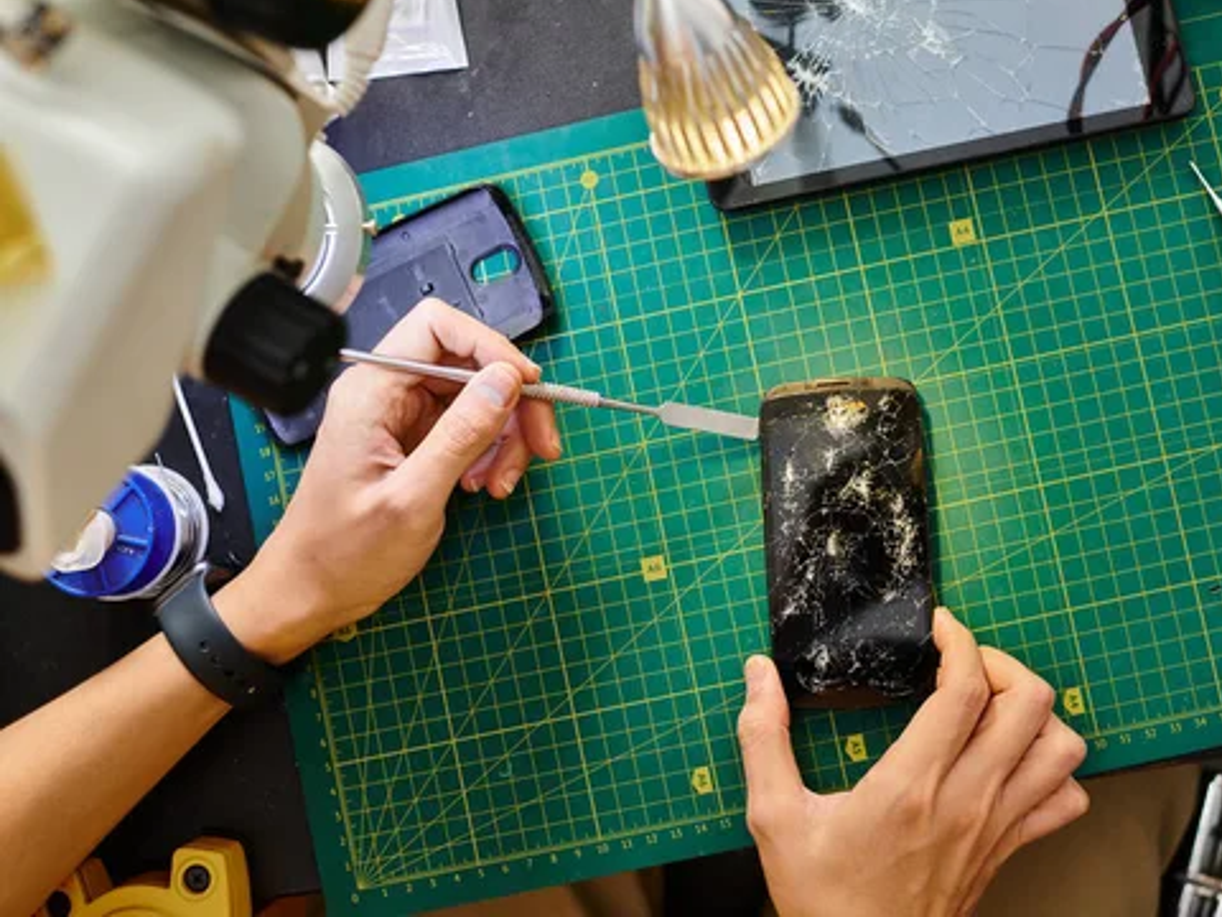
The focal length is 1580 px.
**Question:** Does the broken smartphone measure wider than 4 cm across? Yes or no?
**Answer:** yes

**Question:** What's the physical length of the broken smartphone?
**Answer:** 13.3 cm

